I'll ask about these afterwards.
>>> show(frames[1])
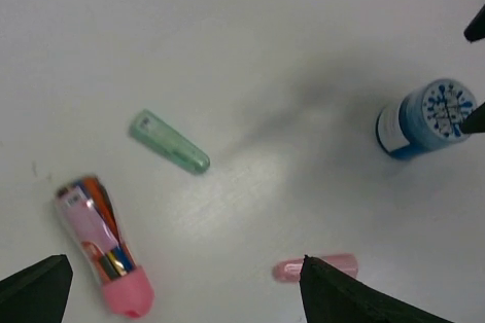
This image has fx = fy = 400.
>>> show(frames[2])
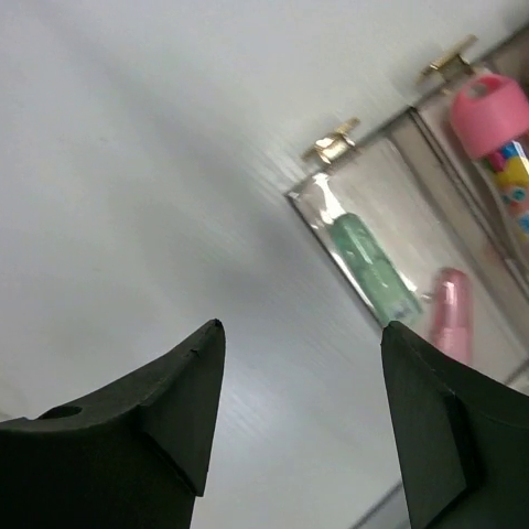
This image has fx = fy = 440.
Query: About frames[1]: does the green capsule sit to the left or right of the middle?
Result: Left.
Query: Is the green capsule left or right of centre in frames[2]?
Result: Right.
